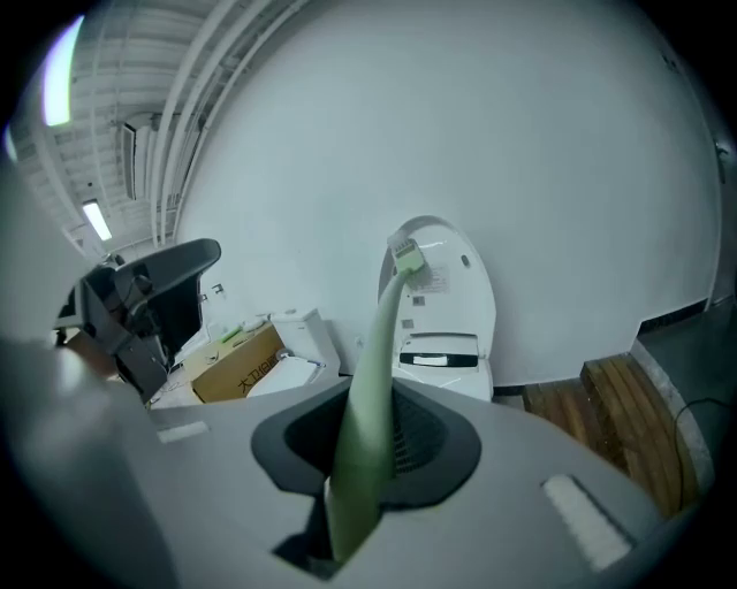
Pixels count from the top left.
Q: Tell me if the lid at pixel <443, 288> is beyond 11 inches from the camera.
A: Yes.
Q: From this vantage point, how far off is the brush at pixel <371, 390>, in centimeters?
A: Approximately 9.5 centimeters.
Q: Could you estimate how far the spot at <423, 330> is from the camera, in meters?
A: Approximately 0.657 meters.
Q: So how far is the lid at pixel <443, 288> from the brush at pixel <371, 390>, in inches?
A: Approximately 22.2 inches.
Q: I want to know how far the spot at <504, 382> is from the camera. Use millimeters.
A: Approximately 688 millimeters.
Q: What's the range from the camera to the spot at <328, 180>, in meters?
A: Approximately 0.691 meters.
